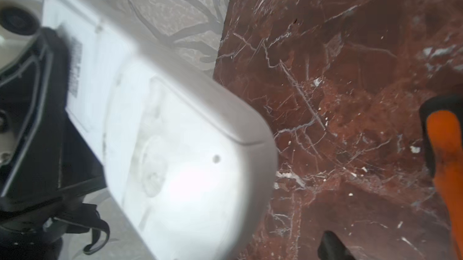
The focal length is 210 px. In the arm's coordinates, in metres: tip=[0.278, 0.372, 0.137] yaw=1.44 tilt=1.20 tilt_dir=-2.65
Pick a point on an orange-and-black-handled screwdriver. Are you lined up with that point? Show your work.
Orange-and-black-handled screwdriver: pixel (458, 141)
Spot straight below the gripper: (393, 228)
Error right in the image ~ 0.059 m
Error up in the image ~ 0.045 m
Image right, in the arm's axes = (cos(yaw), sin(yaw)) = (cos(1.44), sin(1.44)) = (0.130, 0.991)
Image up, in the arm's axes = (-sin(yaw), cos(yaw)) = (-0.991, 0.130)
Move = error right * image right + error up * image up = 0.059 * (0.130, 0.991) + 0.045 * (-0.991, 0.130) = (-0.037, 0.064) m
Goal = tip + move = (0.278, 0.372) + (-0.037, 0.064) = (0.241, 0.436) m
Length of the move = sqrt((-0.037)**2 + 0.064**2) = 0.074 m
Lined up (within 0.02 m)? 0.074 >= 0.02, so no
